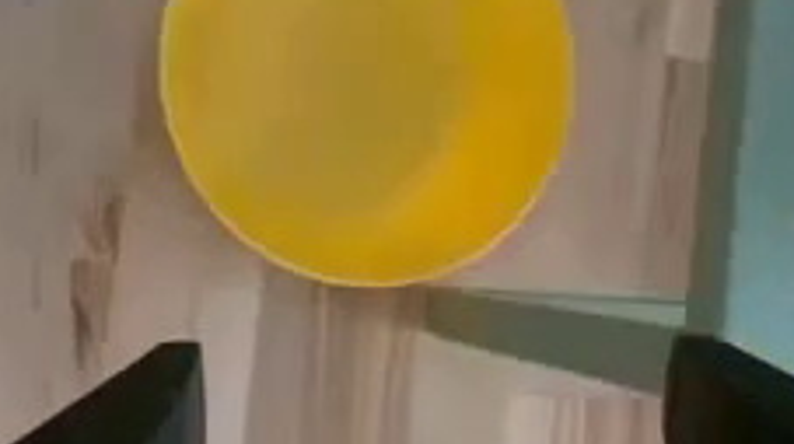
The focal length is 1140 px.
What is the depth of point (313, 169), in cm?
35.4
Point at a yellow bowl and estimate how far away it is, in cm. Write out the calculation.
Position in the image: (365, 36)
Endpoints: (162, 68), (571, 68)
Size in the image = 571 − 162 = 409 px
Real size ≈ 11.8 cm
Distance = focal length × real size / size in the image = 1140 × 11.8 / 409 = 32.9 cm
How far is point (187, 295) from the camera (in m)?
0.345
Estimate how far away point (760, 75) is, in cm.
22.2
